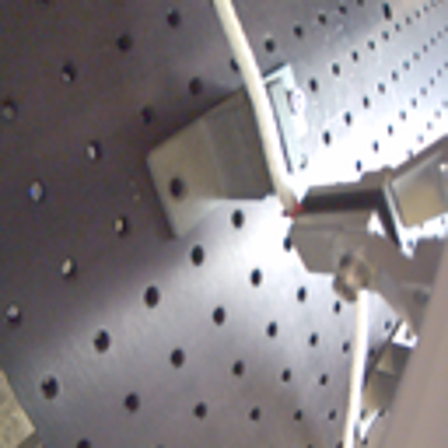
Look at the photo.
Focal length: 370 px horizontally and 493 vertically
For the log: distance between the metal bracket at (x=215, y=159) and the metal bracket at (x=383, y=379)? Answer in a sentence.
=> They're about 18.3 cm apart.
